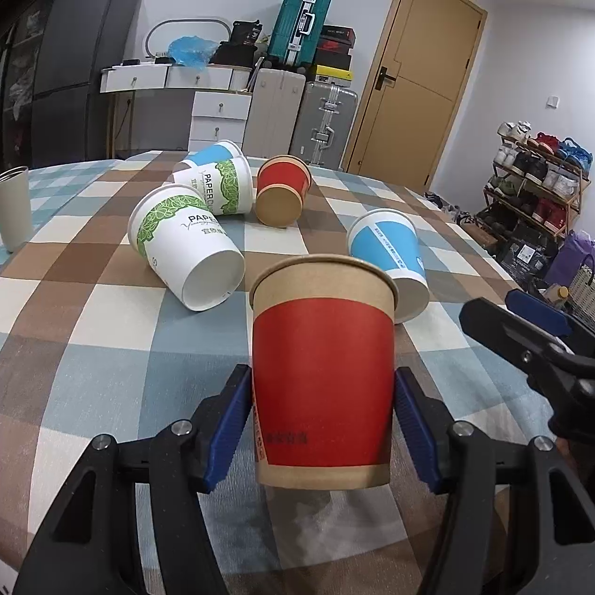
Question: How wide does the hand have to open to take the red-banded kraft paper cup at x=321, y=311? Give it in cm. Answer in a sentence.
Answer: The width of the red-banded kraft paper cup at x=321, y=311 is 6 cm.

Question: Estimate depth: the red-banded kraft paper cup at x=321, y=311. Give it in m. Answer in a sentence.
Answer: The red-banded kraft paper cup at x=321, y=311 sits 0.11 m from the camera.

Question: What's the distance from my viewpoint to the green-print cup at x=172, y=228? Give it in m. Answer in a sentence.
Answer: The green-print cup at x=172, y=228 has a depth from the camera of 0.17 m.

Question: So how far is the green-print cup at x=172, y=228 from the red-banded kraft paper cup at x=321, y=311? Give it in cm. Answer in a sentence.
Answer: Between the green-print cup at x=172, y=228 and the red-banded kraft paper cup at x=321, y=311, the distance is 13 cm.

